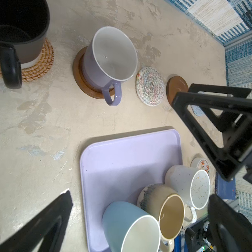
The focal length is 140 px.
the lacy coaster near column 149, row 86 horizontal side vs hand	right
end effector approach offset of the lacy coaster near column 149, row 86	33.7 cm
